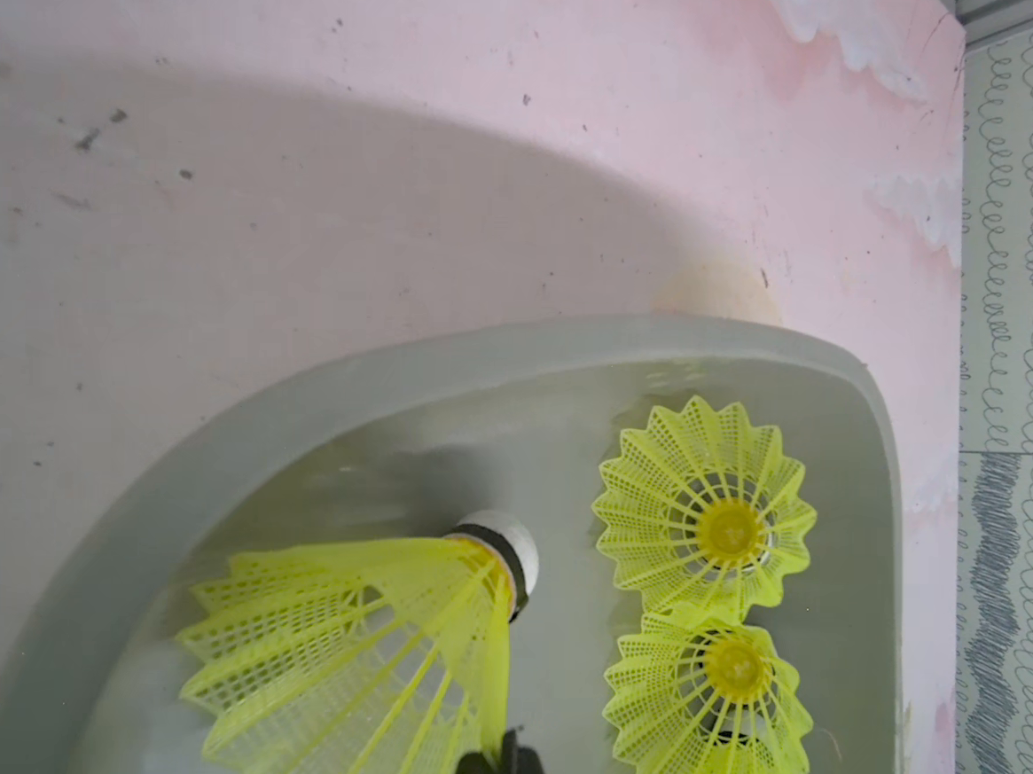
> What gripper opening do I need for the neon yellow shuttlecock seen at (700, 505)? [metres]
I'd estimate 0.062 m.
